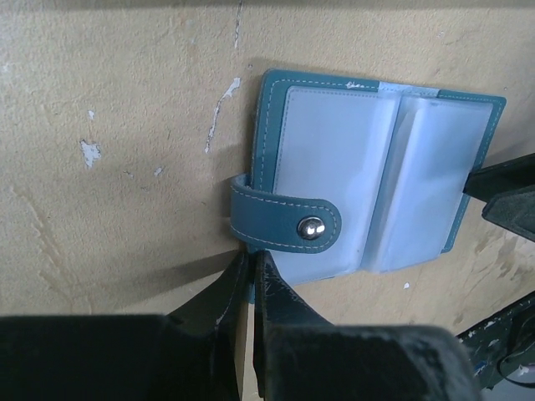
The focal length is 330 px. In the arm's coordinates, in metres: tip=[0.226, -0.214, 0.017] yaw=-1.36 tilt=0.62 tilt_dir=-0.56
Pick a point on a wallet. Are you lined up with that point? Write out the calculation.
Wallet: pixel (363, 163)
Where the gripper would land, going straight down: (248, 251)
Gap right in the picture ≈ 0.054 m
Gap up in the picture ≈ 0.039 m
Picture right, in the arm's axes = (cos(yaw), sin(yaw)) = (cos(-1.36), sin(-1.36)) = (0.209, -0.978)
Picture up, in the arm's axes = (-sin(yaw), cos(yaw)) = (0.978, 0.209)
Move = gap right × picture right + gap up × picture up = 0.054 × (0.209, -0.978) + 0.039 × (0.978, 0.209) = (0.049, -0.045) m
Target = tip + move = (0.226, -0.214) + (0.049, -0.045) = (0.275, -0.259) m
Distance to move = √(0.049² + (-0.045)²) = 0.067 m
Lined up (within 0.02 m)? 0.067 ≥ 0.02, so no
